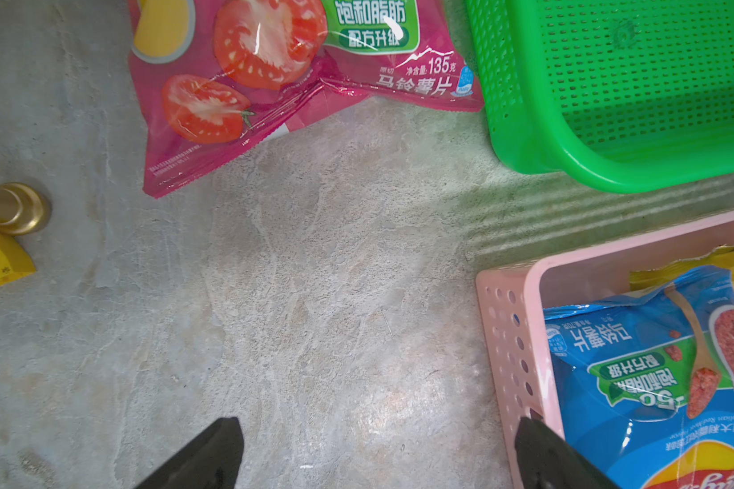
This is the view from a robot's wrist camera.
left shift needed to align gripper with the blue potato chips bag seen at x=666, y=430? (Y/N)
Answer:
N
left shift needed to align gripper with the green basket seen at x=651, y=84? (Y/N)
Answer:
N
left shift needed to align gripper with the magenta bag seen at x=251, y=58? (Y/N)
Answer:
Y
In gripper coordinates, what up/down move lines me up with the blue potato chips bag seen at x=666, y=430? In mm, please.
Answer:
83 mm down
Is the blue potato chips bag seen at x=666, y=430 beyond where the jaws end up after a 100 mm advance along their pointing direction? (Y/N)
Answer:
N
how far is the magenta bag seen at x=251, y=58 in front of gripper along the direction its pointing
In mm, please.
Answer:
About 102 mm
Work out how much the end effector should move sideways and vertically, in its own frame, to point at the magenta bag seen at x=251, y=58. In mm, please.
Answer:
61 mm left / 103 mm up
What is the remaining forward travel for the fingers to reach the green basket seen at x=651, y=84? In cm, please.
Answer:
About 26.3 cm
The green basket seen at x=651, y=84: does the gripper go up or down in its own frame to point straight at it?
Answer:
Up
